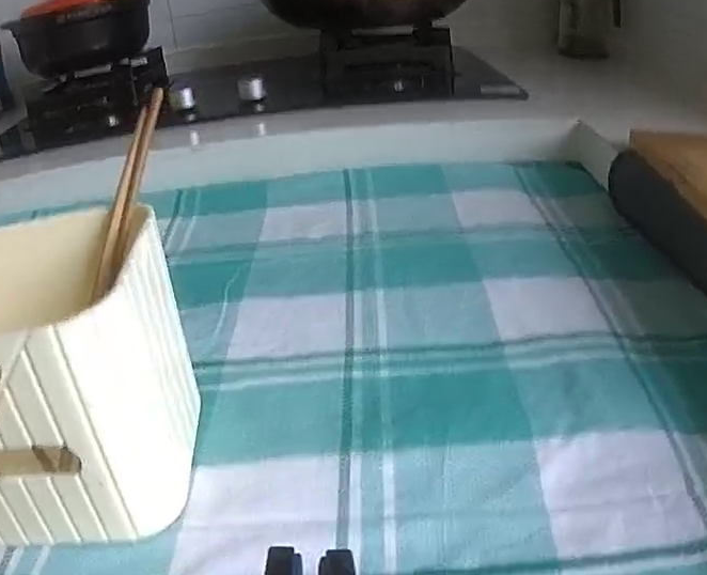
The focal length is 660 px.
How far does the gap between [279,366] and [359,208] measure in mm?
249

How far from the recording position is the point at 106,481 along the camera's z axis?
0.876ft

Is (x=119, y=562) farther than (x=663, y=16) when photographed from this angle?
No

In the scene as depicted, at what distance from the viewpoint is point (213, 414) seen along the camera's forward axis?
0.372 metres

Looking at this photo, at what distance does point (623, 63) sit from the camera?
3.303 feet

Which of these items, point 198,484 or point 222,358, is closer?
point 198,484

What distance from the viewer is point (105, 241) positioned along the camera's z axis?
13.53 inches

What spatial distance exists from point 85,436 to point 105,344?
0.043m

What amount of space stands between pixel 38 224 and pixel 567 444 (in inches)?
12.27

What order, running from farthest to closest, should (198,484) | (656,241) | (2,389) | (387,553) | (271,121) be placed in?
(271,121) → (656,241) → (198,484) → (387,553) → (2,389)

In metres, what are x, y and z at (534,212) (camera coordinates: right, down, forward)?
(0.167, -0.072, 0.591)

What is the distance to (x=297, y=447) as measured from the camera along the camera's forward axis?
342 millimetres

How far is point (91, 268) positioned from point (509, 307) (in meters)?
0.276

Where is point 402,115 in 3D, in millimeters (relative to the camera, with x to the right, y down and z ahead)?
(55, -190, 709)

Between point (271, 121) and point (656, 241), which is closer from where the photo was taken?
point (656, 241)

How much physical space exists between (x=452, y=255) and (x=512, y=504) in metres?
0.260

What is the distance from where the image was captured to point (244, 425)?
0.361 meters

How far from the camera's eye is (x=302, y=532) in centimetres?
29.0

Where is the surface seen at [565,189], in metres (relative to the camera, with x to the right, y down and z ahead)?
(0.214, -0.103, 0.638)

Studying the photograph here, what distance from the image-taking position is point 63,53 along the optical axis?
85.4 cm

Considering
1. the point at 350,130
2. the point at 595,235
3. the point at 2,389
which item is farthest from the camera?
the point at 350,130

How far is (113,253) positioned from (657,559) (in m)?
0.308

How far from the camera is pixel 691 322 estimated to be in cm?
42.1
